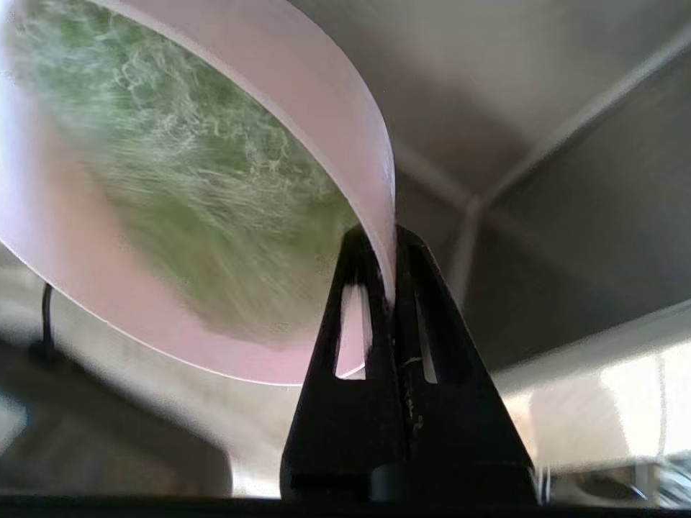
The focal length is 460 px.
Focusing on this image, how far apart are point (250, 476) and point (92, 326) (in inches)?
10.40

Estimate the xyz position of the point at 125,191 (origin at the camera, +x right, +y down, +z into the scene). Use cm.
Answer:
(-8.0, -2.5, 16.8)

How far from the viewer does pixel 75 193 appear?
16.1 centimetres

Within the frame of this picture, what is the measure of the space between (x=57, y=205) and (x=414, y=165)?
34.2 centimetres

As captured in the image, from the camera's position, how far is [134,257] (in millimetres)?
177

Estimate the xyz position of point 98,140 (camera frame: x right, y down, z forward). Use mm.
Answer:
(-82, -40, 153)

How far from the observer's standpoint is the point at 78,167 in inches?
6.23

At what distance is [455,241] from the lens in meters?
0.441

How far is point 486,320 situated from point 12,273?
41.8cm

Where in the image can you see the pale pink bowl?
[56, 216]

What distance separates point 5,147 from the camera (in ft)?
0.463

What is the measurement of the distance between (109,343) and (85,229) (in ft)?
1.151

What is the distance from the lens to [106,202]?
0.552 feet

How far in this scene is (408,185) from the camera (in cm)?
45.7

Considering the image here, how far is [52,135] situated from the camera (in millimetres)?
149
